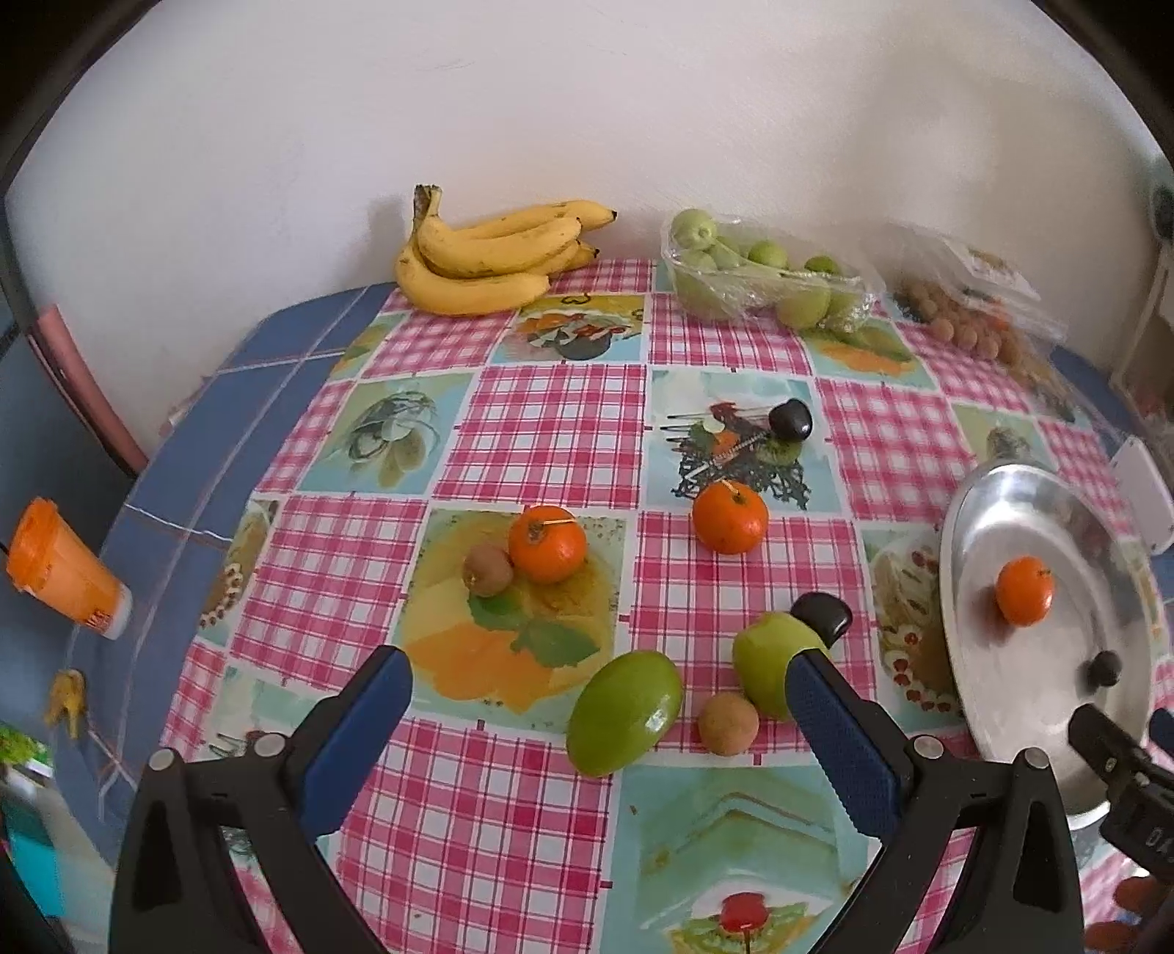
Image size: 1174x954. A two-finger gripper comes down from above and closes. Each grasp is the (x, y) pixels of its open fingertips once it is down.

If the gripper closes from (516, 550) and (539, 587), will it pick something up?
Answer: No

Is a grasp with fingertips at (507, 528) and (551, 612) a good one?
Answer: Yes

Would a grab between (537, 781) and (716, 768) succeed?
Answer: No

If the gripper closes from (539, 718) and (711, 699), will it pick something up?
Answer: Yes

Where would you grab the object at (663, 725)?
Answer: [[575, 675], [674, 761]]

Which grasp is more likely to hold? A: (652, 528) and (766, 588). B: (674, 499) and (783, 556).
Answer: B

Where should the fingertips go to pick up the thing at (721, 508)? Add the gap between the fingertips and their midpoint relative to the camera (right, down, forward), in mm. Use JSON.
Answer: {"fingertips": [[671, 512], [782, 546]], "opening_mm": 61, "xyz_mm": [68, 6, 225]}

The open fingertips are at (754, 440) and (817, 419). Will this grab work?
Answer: Yes

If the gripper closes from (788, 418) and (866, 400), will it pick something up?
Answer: No

